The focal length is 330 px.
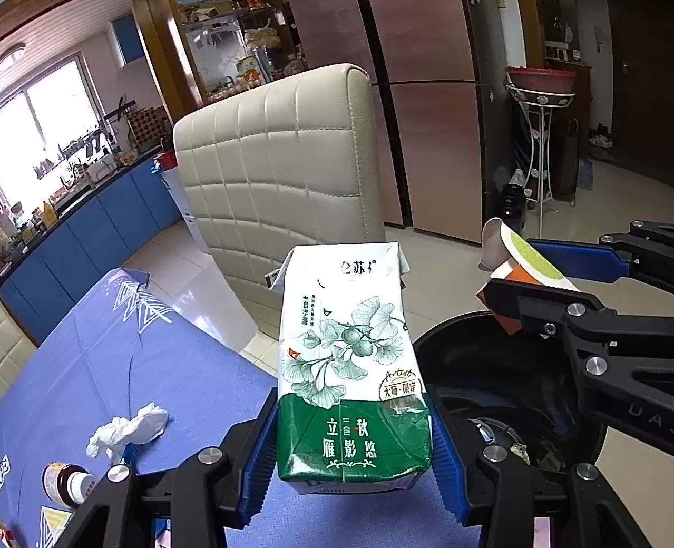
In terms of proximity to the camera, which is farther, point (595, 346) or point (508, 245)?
point (508, 245)

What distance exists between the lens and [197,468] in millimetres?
66

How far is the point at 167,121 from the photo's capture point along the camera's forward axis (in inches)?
113.48

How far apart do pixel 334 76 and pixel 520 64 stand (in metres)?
1.682

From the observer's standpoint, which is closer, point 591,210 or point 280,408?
point 280,408

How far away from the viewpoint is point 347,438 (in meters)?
0.088

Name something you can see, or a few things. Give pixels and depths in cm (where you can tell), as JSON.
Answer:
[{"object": "blue tablecloth", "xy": [98, 369], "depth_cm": 32.0}, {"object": "bin", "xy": [494, 374], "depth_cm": 38.2}, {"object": "small brown bottle", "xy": [68, 485]}, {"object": "crumpled tissue", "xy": [127, 429], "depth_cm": 19.9}]

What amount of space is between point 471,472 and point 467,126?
134.7 centimetres

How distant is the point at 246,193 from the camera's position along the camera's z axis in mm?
437

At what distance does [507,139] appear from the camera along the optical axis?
4.699 feet

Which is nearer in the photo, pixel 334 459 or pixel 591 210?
pixel 334 459

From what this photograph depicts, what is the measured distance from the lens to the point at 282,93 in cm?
30.6

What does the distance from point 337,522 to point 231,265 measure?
50.2 centimetres

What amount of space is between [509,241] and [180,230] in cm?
308.6

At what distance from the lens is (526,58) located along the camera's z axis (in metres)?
1.209

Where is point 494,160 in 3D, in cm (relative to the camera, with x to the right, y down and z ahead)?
(72.2, -54.9, 132.9)

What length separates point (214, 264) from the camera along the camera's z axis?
205.7 cm

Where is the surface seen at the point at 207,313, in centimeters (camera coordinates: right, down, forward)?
(-71.6, 20.5, 167.5)
